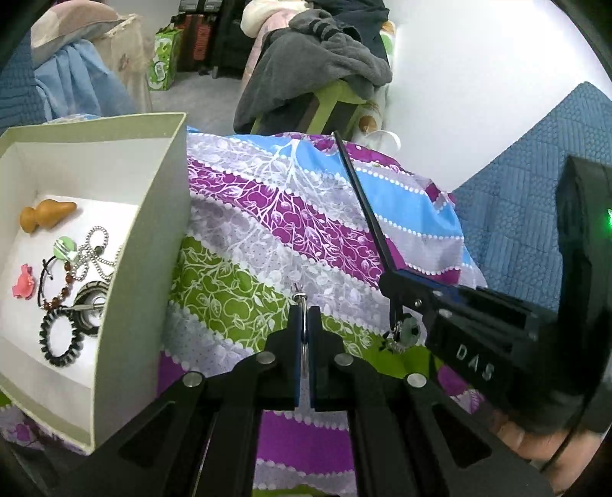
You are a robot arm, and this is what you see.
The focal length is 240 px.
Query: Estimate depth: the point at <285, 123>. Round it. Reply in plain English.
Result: Close to 0.72 m.
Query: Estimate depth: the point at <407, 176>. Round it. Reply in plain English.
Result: Close to 0.32 m.
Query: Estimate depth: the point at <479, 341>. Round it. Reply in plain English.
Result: Close to 0.06 m.
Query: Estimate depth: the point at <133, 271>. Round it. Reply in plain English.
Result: Close to 0.08 m.
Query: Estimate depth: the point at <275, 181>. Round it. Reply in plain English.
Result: Close to 0.25 m.
